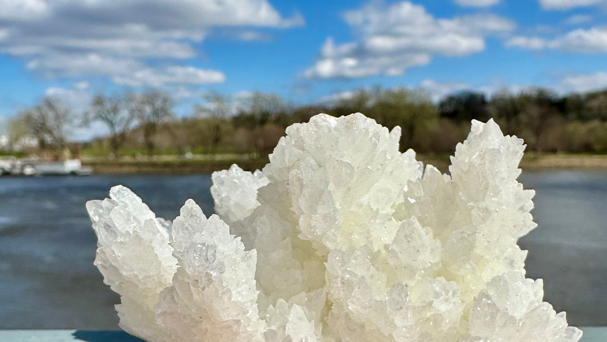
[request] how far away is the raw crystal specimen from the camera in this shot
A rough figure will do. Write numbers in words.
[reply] Sixteen centimetres
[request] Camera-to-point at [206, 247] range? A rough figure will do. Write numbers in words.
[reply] Fifteen centimetres
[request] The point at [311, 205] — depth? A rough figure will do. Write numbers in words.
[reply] Seventeen centimetres
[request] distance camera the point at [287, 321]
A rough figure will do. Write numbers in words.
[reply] Sixteen centimetres
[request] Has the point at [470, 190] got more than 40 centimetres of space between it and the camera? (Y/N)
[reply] N
